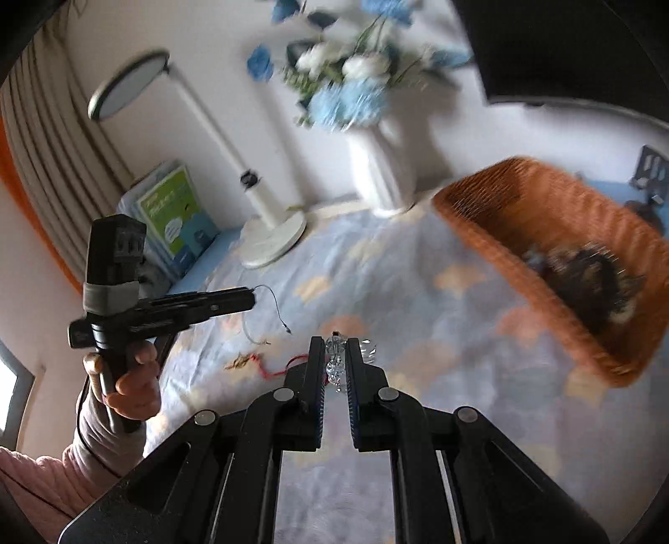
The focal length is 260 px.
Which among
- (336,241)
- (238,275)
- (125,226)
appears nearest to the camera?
(125,226)

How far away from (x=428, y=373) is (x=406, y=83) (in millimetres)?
338

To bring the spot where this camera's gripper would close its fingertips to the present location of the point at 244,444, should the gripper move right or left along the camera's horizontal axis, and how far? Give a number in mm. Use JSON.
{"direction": "left", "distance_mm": 24}

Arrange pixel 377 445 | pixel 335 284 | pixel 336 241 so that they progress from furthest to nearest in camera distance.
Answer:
pixel 336 241
pixel 335 284
pixel 377 445

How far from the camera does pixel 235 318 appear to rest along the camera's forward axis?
0.389 m

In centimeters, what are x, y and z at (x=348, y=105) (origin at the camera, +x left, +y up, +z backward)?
(-1.9, 20.7, -25.9)

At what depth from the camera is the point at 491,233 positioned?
264 millimetres

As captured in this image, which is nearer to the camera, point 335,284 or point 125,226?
point 125,226

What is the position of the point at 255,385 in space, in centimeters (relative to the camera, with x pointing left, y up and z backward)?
(9.1, -12.7, -27.6)

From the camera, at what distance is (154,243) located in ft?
1.868

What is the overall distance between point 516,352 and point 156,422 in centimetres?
47.9

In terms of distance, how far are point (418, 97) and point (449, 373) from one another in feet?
1.255

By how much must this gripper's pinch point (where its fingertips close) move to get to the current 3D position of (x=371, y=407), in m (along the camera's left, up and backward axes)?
(-0.011, -0.004, 0.056)

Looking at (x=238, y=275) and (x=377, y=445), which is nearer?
(x=377, y=445)

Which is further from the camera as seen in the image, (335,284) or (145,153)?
(145,153)

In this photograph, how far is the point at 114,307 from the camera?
0.147 meters

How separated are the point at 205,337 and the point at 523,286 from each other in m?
0.433

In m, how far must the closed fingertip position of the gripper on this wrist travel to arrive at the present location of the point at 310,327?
0.183

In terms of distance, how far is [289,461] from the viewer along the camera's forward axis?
0.193m

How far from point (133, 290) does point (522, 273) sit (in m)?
0.333

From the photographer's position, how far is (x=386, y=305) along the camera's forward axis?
28.3 cm

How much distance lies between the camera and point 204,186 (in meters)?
0.634

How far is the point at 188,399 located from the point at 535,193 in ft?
1.863

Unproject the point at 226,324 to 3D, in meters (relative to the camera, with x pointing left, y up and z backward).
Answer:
(0.171, -0.074, -0.387)

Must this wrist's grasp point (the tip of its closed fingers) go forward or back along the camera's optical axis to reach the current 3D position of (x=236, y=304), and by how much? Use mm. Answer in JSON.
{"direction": "forward", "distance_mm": 88}

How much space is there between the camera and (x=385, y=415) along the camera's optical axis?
0.230ft

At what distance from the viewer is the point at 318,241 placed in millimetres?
439
